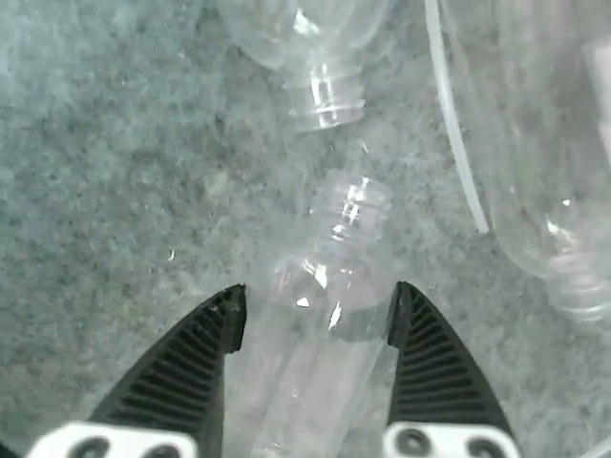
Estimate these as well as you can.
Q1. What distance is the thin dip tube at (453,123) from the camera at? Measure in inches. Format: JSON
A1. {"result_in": 5.5}

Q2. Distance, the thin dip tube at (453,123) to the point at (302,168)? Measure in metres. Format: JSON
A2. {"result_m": 0.051}

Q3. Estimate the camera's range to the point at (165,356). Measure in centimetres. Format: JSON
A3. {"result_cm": 9.6}

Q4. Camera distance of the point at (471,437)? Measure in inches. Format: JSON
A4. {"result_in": 3.1}

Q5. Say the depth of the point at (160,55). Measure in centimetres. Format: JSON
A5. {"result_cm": 13.1}

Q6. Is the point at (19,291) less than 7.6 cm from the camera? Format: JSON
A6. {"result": false}

